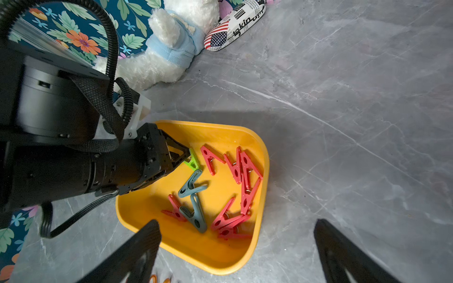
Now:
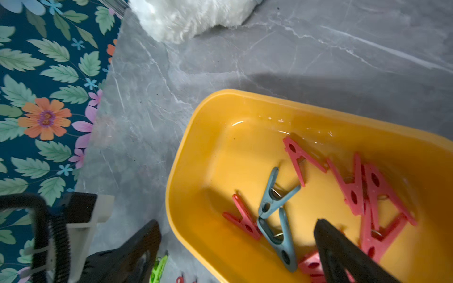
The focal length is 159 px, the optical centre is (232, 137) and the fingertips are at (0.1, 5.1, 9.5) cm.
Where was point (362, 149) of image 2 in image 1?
[240, 145]
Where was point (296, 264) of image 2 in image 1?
[206, 226]
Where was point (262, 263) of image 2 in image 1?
[189, 233]
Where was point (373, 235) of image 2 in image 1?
[246, 192]
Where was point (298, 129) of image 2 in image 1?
[209, 140]
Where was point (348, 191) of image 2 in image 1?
[233, 170]
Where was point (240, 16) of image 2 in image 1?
[173, 76]
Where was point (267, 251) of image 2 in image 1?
[190, 225]
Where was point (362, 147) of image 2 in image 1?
[240, 143]
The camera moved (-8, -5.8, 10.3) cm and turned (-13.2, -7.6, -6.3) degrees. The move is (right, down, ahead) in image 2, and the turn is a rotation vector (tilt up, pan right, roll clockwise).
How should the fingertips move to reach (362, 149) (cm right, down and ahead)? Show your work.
Match in image 1: (240, 145)
Lens distortion: small
With the camera's turn undone = (240, 145) rotated by (13.2, 7.6, 6.3) degrees = (263, 110)
Shift in x = 263 − 362 = -99 px
Pixels from centre = 263 − 232 = 31 px
Depth = (focal length × move right − pixels from centre × move ahead) ÷ shift = (159 × (-8) − 31 × 10.3) ÷ (-99) = (-1272 − 319.3) ÷ (-99) = -1591.3 ÷ (-99) = 16.1 cm
Right of the camera = (x − centre x) × depth ÷ focal length = (362 − 232) × 16.1 ÷ 159 = 13.2 cm
Down from the camera = (y − centre y) × depth ÷ focal length = (149 − 137) × 16.1 ÷ 159 = 1.2 cm
From the fingertips = (right, down, depth) − fingertips = (13.2, 1.2, 16.1) − (0.1, 5.1, 9.5) = (13.1, -3.9, 6.6) cm
Is that point where the fingertips would close? no
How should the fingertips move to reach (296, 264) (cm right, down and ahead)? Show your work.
Match in image 1: (206, 226)
Lens distortion: small
With the camera's turn undone = (206, 226) rotated by (13.2, 7.6, 6.3) degrees = (222, 180)
Shift in y = 180 − 264 = -84 px
Pixels from centre = 180 − 137 = 43 px
Depth = (focal length × move down − pixels from centre × move ahead) ÷ shift = (159 × (-5.8) − 43 × 10.3) ÷ (-84) = (-922.2 − 442.9) ÷ (-84) = -1365.1 ÷ (-84) = 16.3 cm
Right of the camera ≈ 6.5 cm
Down from the camera ≈ 12.2 cm
From the fingertips = (right, down, depth) − fingertips = (6.5, 12.2, 16.3) − (0.1, 5.1, 9.5) = (6.4, 7.1, 6.8) cm
Is that point where the fingertips would close? no
